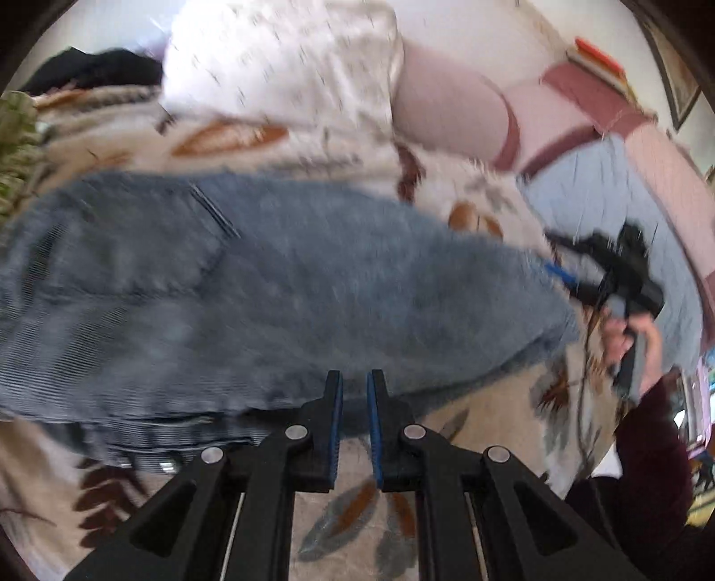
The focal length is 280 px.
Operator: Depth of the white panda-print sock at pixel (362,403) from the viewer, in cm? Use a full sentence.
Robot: The camera can't see the white panda-print sock from here.
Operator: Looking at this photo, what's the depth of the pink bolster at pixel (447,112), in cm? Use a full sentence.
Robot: The pink bolster at pixel (447,112) sits 44.5 centimetres from the camera.
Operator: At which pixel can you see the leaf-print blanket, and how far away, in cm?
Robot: (492,210), 42.5 centimetres
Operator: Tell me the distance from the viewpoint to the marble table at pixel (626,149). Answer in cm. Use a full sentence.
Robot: I can't see the marble table here.
